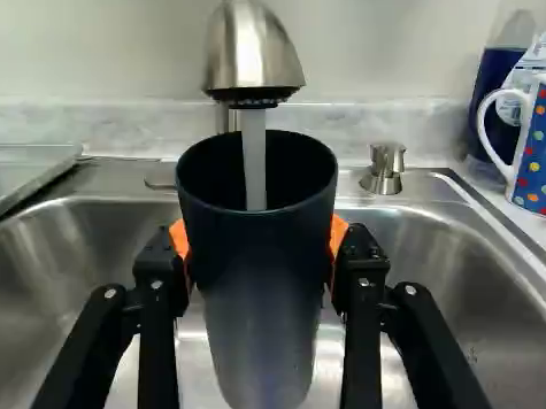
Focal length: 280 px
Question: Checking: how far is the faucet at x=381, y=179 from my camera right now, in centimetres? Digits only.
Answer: 35.1

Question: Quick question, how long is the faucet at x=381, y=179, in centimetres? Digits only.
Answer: 6.3

